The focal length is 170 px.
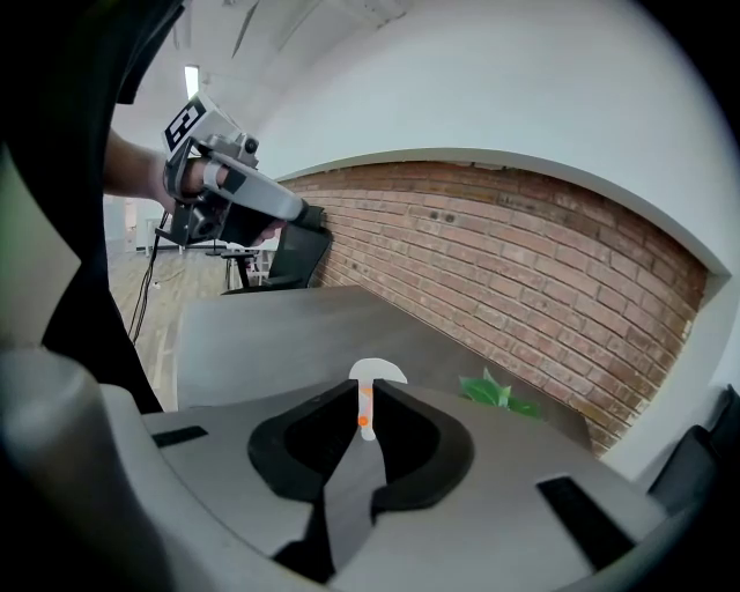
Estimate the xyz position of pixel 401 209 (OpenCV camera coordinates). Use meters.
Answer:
(0.150, -0.409, 0.768)

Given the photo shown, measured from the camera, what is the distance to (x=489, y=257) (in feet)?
1.79

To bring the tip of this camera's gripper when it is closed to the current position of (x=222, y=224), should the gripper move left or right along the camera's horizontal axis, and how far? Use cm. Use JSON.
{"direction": "left", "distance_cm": 17.2}

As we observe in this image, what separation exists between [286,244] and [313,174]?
0.66 metres

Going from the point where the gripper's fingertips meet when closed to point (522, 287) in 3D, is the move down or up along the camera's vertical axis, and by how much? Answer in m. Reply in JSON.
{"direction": "up", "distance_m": 0.084}

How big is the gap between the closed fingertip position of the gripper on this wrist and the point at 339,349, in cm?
36.0

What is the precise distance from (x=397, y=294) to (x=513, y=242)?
0.53m

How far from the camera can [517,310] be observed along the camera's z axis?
0.49 metres

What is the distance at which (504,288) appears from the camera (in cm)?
51.9

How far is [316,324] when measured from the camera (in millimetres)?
530

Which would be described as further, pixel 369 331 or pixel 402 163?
pixel 402 163

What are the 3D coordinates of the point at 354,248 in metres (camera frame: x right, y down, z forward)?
(-0.092, -0.286, 1.006)

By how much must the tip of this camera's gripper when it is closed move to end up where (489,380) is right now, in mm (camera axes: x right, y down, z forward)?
(197, 81, 123)

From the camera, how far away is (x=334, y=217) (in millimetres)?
1113

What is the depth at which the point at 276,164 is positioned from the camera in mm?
1579

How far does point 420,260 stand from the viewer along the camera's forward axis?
73.5cm

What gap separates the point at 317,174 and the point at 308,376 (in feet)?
4.93

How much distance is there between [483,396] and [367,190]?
103.2 cm

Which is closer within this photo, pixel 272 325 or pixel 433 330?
pixel 272 325

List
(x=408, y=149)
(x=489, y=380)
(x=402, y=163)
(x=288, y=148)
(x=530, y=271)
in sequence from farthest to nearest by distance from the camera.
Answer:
1. (x=288, y=148)
2. (x=402, y=163)
3. (x=408, y=149)
4. (x=530, y=271)
5. (x=489, y=380)

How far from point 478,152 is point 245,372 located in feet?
2.88

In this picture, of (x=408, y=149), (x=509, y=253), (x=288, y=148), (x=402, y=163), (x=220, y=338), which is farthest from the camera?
(x=288, y=148)

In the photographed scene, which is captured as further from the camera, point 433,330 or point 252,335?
point 433,330

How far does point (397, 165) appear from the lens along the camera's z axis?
29.40 inches

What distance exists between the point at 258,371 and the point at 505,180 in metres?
0.92

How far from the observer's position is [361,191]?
92.6 centimetres

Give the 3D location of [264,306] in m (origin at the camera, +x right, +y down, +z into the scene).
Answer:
(-0.355, 0.035, 0.534)
